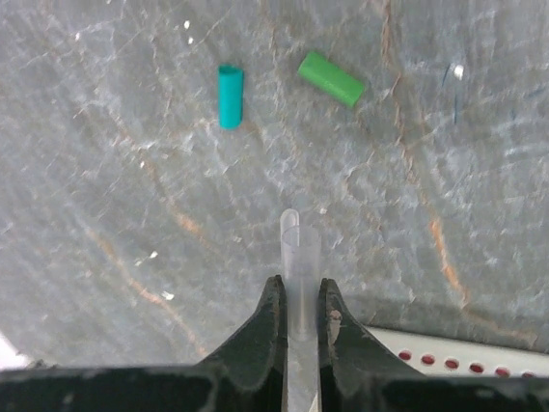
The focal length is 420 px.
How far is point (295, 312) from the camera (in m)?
0.108
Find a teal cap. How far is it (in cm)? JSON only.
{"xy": [229, 71], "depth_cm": 20.8}
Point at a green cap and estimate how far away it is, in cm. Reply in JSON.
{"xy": [320, 71], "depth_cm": 19.0}
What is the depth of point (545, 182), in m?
0.198
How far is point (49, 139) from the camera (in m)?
0.287
